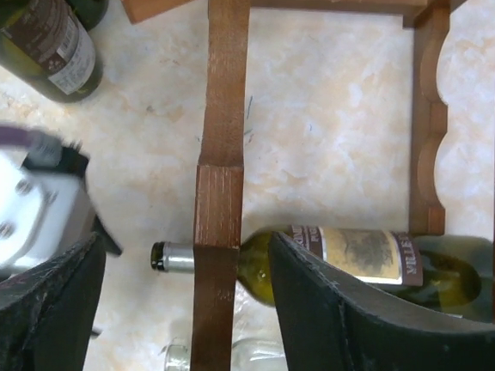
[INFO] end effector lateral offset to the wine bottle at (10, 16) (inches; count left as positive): 4.3
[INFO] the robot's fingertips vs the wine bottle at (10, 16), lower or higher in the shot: lower
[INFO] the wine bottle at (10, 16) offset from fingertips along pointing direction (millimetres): 146
